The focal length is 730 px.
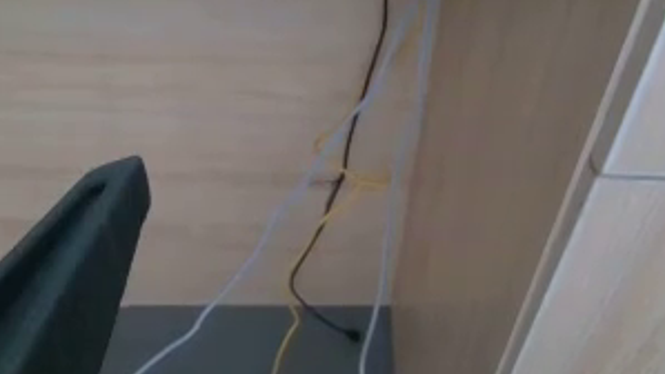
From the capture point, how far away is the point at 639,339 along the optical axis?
0.516 m

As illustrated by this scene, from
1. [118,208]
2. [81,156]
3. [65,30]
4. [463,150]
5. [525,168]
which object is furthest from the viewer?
[81,156]

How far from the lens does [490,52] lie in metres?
0.622

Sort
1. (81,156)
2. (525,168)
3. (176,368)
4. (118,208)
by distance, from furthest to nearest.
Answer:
(176,368)
(81,156)
(525,168)
(118,208)

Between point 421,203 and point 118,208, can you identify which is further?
point 421,203

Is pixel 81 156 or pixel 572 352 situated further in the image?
pixel 81 156

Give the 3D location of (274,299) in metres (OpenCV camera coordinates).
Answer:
(-0.097, 0.196, 1.280)

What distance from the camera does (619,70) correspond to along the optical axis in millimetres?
364

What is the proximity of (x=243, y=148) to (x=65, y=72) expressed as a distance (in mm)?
243

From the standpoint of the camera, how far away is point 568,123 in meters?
0.427

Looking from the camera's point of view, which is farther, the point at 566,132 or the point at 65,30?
the point at 65,30

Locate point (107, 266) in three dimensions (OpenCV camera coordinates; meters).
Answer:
(-0.034, 0.012, 0.115)

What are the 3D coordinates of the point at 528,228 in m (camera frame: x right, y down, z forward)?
(0.135, 0.029, 0.501)

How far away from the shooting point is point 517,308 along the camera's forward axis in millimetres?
516

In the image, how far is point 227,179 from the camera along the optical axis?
1.074 metres

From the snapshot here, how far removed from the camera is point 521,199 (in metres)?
0.517

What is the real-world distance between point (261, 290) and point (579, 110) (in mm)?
918

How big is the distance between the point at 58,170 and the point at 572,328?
2.603 ft

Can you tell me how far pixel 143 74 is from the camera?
948mm

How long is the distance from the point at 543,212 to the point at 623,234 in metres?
0.054

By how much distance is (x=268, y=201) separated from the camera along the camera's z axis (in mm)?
1107

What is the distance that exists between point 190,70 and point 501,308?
54.2cm

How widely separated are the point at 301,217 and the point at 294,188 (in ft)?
0.206
